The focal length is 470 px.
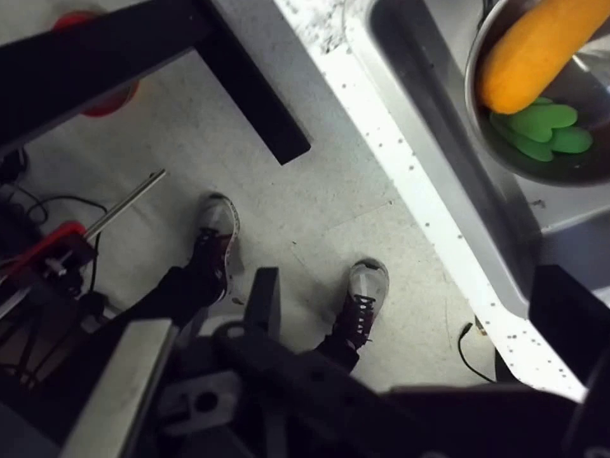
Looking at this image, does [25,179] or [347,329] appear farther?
[25,179]

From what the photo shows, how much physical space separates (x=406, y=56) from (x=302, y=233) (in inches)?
31.61

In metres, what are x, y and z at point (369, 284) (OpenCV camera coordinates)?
(0.141, 0.121, 1.008)

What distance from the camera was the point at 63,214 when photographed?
4.008 ft

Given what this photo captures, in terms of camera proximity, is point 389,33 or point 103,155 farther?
point 103,155

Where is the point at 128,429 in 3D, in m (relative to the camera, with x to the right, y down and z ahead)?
(-0.029, 0.033, 0.079)

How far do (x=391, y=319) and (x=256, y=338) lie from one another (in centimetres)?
108.2

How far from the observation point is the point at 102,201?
3.832 ft

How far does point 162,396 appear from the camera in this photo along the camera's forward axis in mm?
96

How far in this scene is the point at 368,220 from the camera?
1.006 m

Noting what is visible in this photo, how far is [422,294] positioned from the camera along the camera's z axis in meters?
1.079

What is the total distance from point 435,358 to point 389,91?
104.8cm

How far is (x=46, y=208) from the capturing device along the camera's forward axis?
4.020 ft

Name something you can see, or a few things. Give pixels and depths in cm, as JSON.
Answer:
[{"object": "floor", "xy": [321, 190], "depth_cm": 99.5}]

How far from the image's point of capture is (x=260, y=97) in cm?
89.6

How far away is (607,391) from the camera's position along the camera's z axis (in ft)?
0.264

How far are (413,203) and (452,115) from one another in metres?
0.064

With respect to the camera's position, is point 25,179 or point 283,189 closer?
point 283,189
